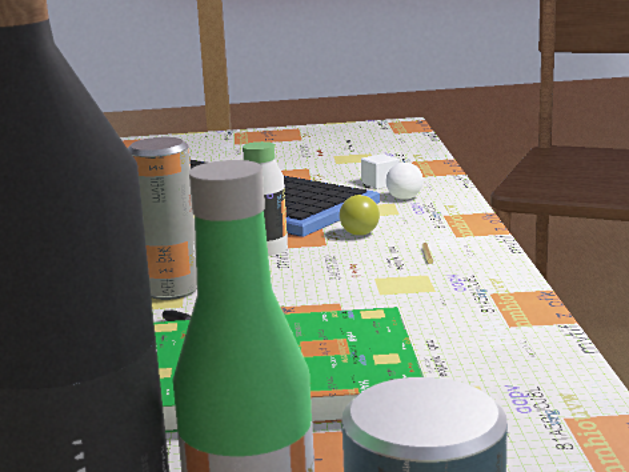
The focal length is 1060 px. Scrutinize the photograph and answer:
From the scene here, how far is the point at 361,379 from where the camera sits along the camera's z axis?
0.71 metres

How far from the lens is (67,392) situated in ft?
1.39

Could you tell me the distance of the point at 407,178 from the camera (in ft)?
3.74

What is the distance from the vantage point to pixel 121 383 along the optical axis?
1.430ft

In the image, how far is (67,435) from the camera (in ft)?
1.40

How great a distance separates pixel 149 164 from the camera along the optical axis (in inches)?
34.39

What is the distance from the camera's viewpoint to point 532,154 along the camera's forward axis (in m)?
2.38

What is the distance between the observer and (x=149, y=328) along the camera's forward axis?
453mm
